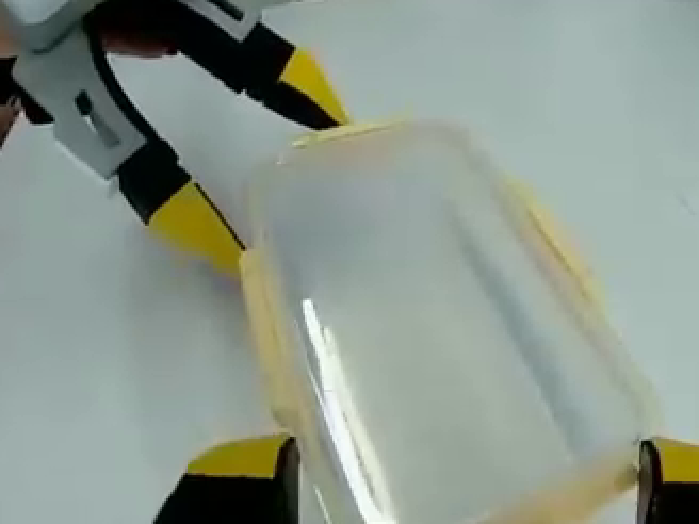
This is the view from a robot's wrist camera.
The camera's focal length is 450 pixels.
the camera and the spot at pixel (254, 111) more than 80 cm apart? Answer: No
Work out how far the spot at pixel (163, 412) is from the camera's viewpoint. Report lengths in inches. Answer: 7.8
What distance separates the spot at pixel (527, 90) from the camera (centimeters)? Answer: 34.1
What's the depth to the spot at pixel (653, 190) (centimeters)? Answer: 26.0
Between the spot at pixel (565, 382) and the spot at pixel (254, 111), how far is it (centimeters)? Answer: 29.3
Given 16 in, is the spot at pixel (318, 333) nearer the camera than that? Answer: Yes
